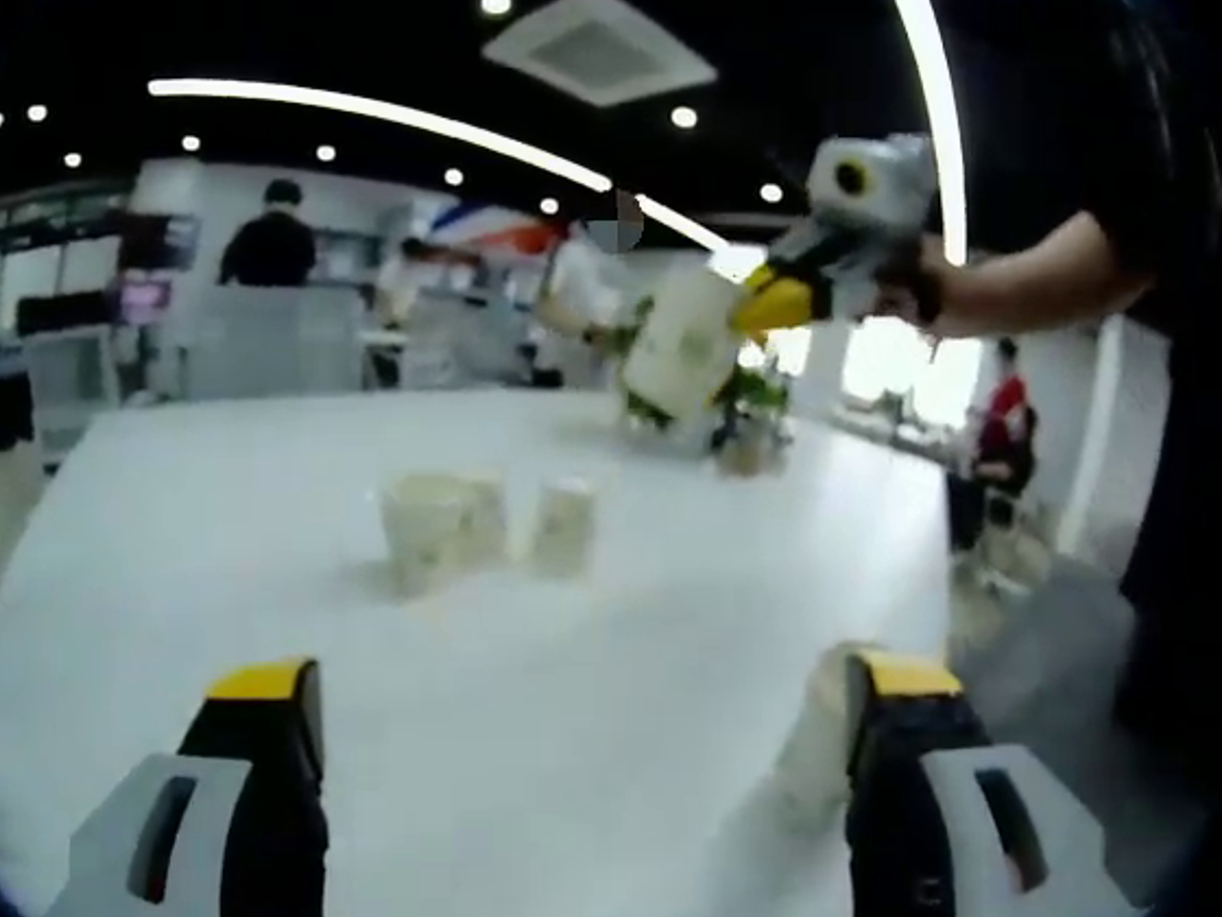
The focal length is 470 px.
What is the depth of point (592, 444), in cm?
90.0
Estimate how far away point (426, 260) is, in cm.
459.9
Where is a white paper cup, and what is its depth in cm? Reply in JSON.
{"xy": [564, 529], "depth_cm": 39.4}
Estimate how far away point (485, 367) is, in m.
2.732
